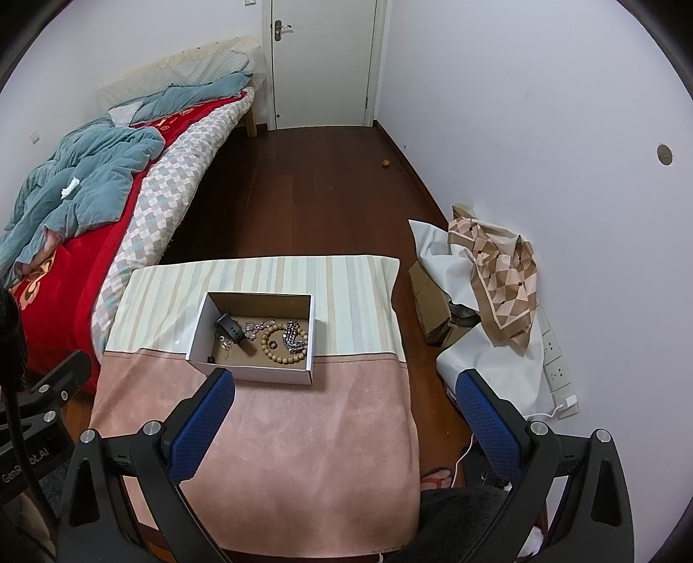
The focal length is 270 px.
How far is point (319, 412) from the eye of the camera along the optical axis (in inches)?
14.48

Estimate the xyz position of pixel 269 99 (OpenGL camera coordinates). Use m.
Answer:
(-0.628, 1.627, -1.733)

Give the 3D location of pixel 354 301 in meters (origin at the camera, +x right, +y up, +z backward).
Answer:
(0.018, -0.013, -0.483)

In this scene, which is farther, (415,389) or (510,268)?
(415,389)

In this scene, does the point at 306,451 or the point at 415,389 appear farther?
the point at 415,389

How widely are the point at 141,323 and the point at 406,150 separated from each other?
1754 mm

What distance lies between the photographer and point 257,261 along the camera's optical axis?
20.57 inches

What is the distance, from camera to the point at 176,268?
50.4 cm

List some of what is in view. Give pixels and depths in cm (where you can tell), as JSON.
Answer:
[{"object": "brown patterned scarf", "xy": [502, 277], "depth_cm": 70.1}, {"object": "thin silver necklace", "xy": [255, 328]}, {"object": "black watch strap", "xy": [231, 330], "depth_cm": 37.6}, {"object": "chunky silver chain", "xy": [291, 336]}]

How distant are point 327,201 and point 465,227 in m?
0.768

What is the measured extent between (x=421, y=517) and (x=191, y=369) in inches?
17.47

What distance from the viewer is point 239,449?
0.323 m

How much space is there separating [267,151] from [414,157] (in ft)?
3.489

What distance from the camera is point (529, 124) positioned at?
541 millimetres

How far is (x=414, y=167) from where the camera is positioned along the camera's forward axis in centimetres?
150.4

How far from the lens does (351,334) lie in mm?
445

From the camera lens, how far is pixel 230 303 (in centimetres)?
41.6

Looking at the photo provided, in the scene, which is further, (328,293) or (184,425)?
(328,293)
